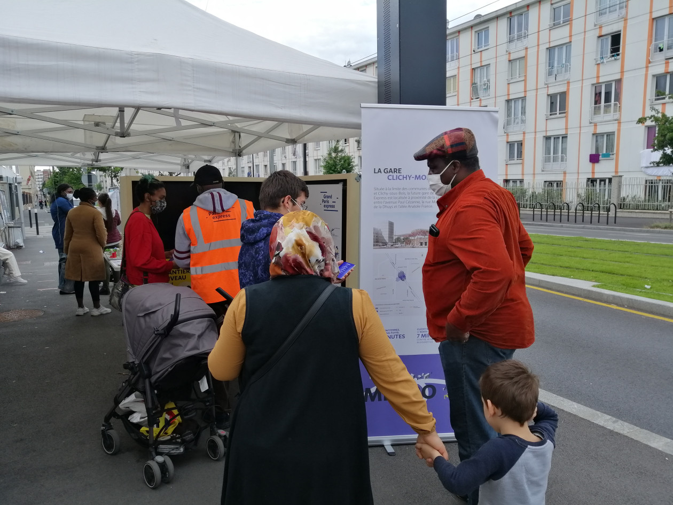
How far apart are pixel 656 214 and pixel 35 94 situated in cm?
3231

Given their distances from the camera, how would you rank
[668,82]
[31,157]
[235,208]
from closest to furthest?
1. [235,208]
2. [31,157]
3. [668,82]

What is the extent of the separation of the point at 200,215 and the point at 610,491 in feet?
11.5

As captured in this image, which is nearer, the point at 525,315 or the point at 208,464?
the point at 525,315

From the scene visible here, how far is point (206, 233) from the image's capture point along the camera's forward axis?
4.02 meters

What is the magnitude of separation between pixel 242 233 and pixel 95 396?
10.5 feet

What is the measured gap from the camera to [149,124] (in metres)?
7.10

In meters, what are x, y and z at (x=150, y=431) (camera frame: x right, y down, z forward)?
(-1.26, 1.21, 3.38)

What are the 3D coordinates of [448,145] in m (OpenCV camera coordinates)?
(0.58, -0.55, 2.58)

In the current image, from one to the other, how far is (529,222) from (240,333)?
27.9 metres

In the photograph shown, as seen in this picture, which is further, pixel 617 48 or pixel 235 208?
pixel 617 48

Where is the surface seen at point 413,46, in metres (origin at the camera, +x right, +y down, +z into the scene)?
(0.58, -1.55, 3.76)

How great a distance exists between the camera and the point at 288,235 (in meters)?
1.74

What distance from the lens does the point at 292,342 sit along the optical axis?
5.60ft

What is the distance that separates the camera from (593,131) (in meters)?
34.2

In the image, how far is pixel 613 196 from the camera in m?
32.0

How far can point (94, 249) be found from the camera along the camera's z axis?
724cm

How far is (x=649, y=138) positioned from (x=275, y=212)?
3576cm

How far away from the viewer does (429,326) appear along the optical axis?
8.98 feet

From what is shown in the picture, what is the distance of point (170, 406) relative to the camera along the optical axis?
3586 millimetres

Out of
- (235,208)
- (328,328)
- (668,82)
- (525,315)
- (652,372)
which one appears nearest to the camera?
(328,328)

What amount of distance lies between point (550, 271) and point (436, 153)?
30.5ft
